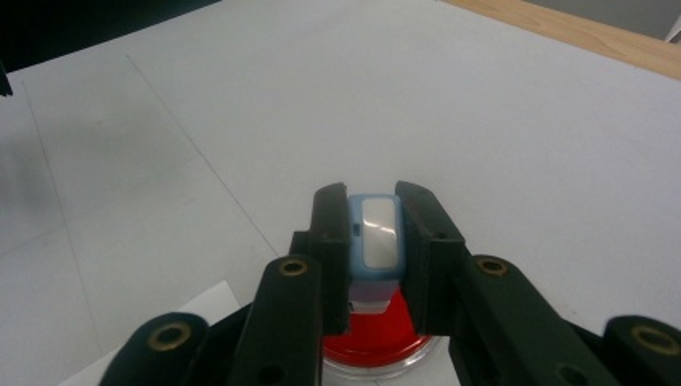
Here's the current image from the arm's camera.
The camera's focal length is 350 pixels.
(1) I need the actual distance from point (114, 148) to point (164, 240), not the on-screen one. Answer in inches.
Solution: 4.2 inches.
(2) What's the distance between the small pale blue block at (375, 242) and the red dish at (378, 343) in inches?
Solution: 2.8 inches.
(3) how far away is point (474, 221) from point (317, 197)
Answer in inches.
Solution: 4.8 inches.
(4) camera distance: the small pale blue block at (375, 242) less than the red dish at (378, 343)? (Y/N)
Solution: Y.
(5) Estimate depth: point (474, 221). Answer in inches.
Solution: 7.4 inches.
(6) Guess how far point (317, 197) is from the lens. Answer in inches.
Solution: 3.8 inches.
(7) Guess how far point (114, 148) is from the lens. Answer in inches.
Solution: 10.1 inches.
